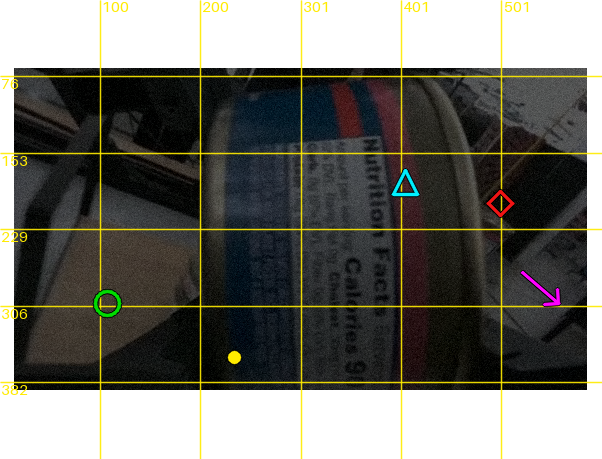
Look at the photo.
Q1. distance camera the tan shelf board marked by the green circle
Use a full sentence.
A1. In this image, the depth of the tan shelf board marked by the green circle is roughly 30 centimetres.

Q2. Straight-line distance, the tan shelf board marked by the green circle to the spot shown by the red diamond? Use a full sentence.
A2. The real-world distance between the tan shelf board marked by the green circle and the spot shown by the red diamond is approximately 590 centimetres.

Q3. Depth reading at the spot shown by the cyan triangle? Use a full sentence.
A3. The distance between the lens and the spot shown by the cyan triangle is 7 centimetres.

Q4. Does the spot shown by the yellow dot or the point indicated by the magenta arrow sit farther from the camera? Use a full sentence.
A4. Between the spot shown by the yellow dot and the point indicated by the magenta arrow, the more distant from the lens is the point indicated by the magenta arrow.

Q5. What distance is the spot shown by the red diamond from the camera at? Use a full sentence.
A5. Looking through the camera, the spot shown by the red diamond is about 535 centimetres away.

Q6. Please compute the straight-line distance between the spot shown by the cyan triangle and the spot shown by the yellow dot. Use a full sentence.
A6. Between the spot shown by the cyan triangle and the spot shown by the yellow dot, the distance is 5 centimetres.

